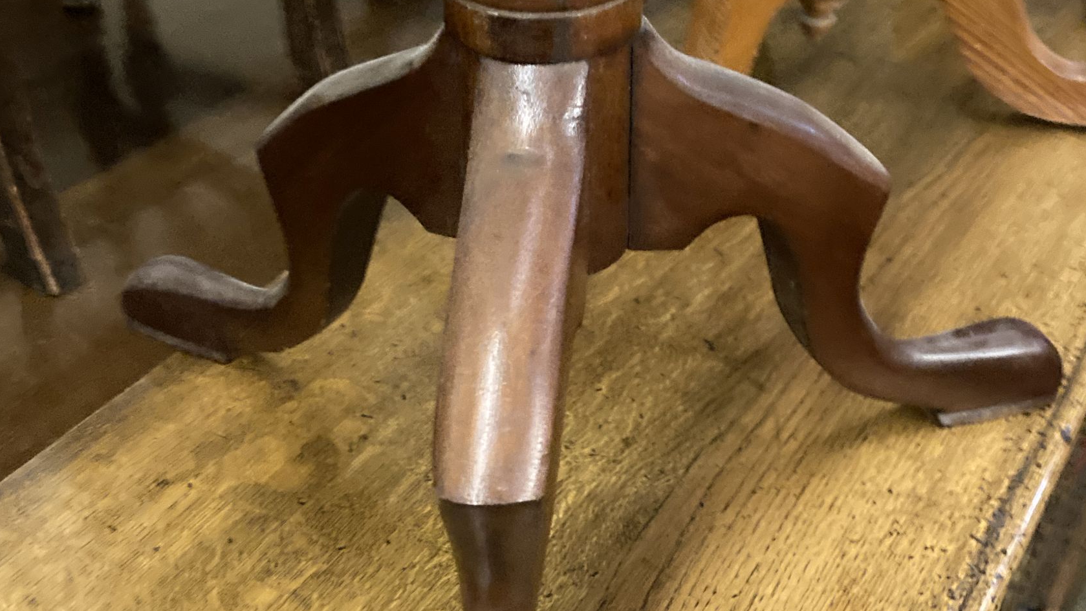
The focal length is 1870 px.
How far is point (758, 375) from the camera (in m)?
0.80
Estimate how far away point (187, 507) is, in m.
0.72
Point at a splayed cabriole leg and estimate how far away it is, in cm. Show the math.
Location: (807, 231)
Edge pixels: (634, 76), (1020, 407)
Apparent span = √((1020 - 634)² + (407 - 76)²) = 508 px
Real span ≈ 18.0 cm
Distance from the camera = focal length × real span / apparent span = 1870 × 18.0 / 508 = 66.3 cm
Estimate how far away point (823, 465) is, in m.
0.74
